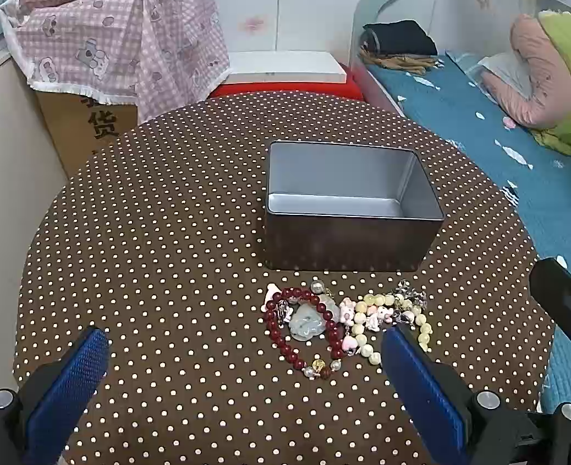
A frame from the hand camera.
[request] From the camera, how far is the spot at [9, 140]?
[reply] The range from the camera to the spot at [9, 140] is 28 inches.
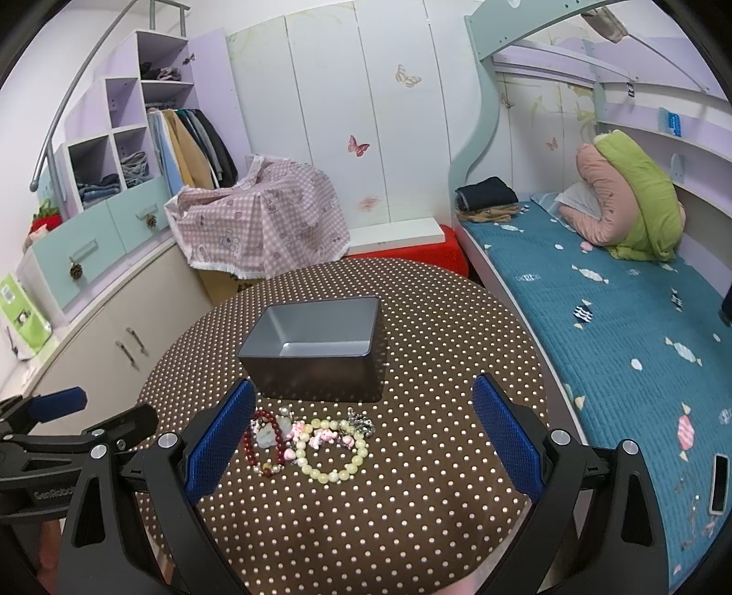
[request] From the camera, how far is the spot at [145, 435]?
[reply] The range from the camera to the spot at [145, 435] is 4 inches.
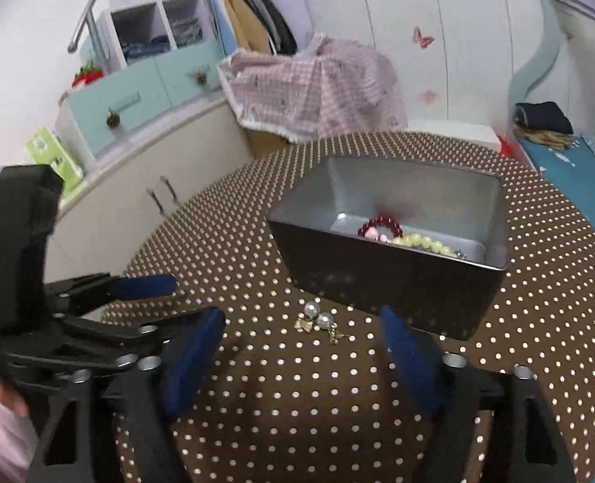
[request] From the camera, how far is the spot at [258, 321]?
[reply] The range from the camera to the spot at [258, 321] is 7 inches.
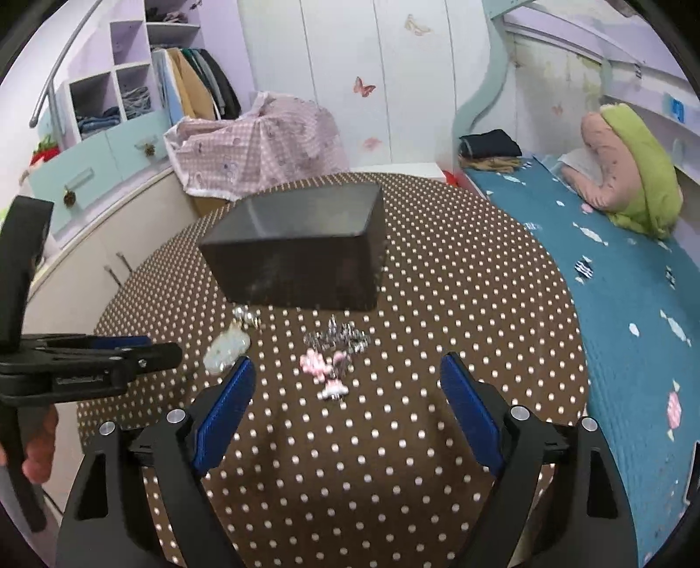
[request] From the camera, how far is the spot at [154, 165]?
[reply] The range from the camera to the spot at [154, 165] is 34 inches.
